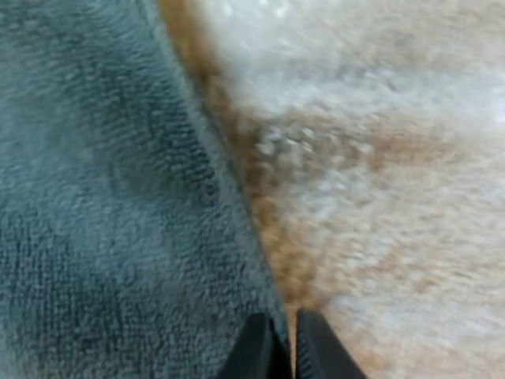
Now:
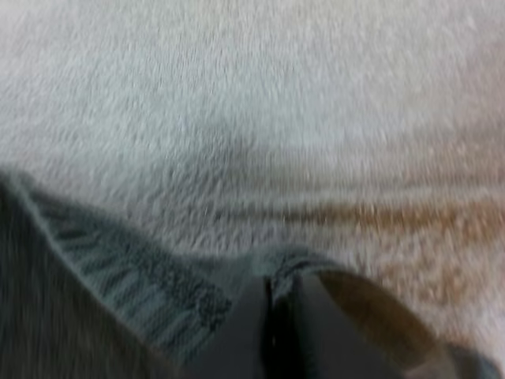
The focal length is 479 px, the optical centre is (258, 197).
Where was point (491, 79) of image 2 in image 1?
out of view
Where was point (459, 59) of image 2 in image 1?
out of view
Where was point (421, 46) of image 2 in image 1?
out of view
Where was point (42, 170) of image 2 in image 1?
out of view
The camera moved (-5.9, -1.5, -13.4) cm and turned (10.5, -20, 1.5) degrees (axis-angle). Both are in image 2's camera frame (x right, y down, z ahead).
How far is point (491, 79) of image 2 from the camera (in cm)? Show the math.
Match in image 1: out of view, so can't triangulate
Estimated depth ≈ 28.8 cm
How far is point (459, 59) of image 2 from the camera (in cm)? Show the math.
Match in image 1: out of view, so can't triangulate
Estimated depth ≈ 29.5 cm
